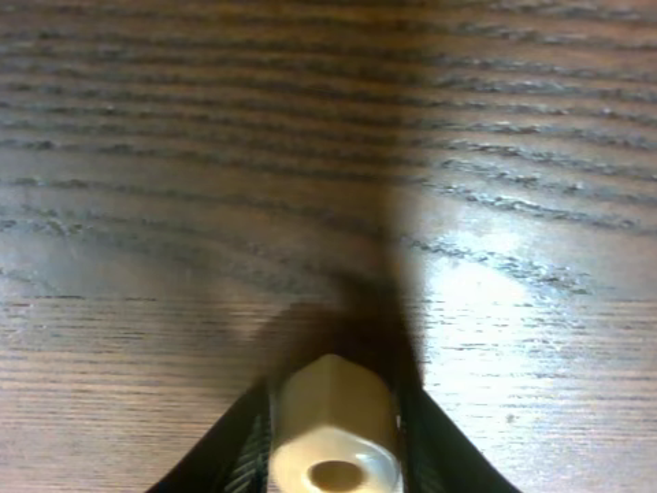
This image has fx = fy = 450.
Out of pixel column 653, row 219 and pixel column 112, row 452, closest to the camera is pixel column 653, row 219.
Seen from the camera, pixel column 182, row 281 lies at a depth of 79 mm.
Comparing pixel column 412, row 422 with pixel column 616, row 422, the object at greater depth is pixel column 616, row 422.
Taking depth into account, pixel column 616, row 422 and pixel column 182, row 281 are 98 mm apart.
